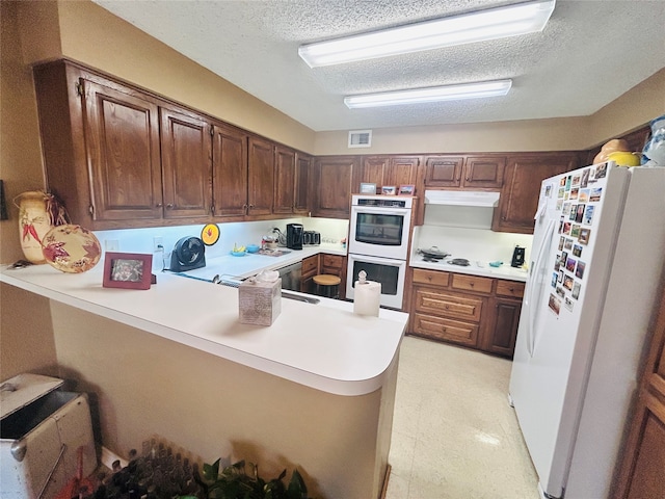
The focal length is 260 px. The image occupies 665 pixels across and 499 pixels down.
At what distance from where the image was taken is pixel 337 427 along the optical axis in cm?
89

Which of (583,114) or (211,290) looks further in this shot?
(583,114)

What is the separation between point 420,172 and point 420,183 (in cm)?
14

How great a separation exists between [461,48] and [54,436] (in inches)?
121

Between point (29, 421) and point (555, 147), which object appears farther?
point (555, 147)

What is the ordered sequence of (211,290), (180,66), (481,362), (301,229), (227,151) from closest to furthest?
(211,290) < (180,66) < (227,151) < (481,362) < (301,229)

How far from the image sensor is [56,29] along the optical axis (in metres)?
1.28

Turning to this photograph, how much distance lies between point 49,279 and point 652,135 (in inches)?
121

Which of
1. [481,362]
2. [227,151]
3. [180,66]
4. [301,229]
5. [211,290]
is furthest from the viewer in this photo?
[301,229]

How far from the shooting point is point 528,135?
2773 mm

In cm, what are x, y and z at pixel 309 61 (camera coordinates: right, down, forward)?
(-15, -124, 173)

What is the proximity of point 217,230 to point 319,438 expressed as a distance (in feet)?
7.13

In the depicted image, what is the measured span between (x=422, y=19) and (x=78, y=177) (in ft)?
6.60

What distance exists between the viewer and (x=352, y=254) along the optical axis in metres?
3.31

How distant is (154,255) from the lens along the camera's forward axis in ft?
6.83

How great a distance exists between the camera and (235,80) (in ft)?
7.07

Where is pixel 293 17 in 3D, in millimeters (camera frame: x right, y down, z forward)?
(-207, -1235, 1393)

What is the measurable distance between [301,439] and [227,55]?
2259 millimetres

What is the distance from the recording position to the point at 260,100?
2.54 m

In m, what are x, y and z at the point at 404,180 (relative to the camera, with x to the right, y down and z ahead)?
(0.91, -0.87, 3.28)

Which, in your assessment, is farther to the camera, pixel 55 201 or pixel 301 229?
pixel 301 229

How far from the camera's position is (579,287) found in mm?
1275

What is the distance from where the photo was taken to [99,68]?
1.41 m
